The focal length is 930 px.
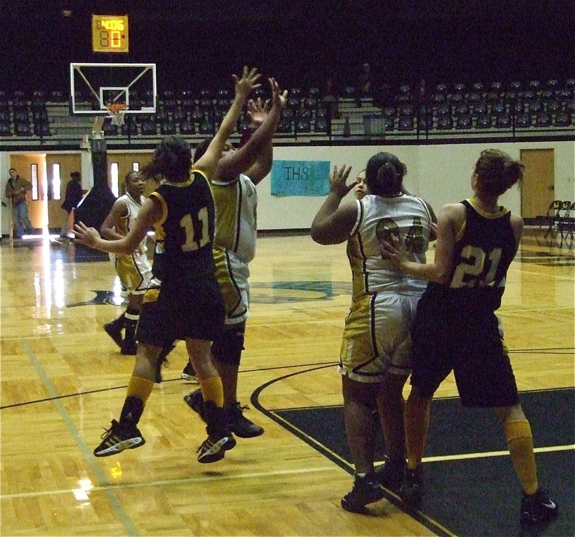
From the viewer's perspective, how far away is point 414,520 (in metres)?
3.96

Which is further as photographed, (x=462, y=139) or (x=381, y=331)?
(x=462, y=139)

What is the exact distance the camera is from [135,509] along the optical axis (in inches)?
164

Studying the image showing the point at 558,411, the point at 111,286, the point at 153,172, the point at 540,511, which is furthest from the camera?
the point at 111,286

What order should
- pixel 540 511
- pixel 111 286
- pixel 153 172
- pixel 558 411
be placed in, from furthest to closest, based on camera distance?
pixel 111 286
pixel 558 411
pixel 153 172
pixel 540 511

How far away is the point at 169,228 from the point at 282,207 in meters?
21.0

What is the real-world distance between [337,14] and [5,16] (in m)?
9.75

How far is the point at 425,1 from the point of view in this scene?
2745cm

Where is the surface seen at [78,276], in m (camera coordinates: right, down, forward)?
(-3.33, 0.13, 14.78)

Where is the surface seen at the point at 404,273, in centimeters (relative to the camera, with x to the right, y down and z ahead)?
(52, 2, 411)

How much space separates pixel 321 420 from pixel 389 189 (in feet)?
6.73

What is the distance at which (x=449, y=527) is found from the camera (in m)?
3.85

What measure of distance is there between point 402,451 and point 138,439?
4.23ft

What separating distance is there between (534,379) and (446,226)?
3344 millimetres

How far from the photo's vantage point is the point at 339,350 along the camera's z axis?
8.30 m

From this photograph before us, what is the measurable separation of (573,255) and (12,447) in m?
14.1

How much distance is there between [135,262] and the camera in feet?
26.6

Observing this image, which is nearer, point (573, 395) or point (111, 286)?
point (573, 395)

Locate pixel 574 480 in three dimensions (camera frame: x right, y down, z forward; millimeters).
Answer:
(1386, 1023, 4477)

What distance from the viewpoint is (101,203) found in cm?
2112

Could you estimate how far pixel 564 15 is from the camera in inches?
1078

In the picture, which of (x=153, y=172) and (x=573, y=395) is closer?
(x=153, y=172)

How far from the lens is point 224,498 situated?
14.2ft
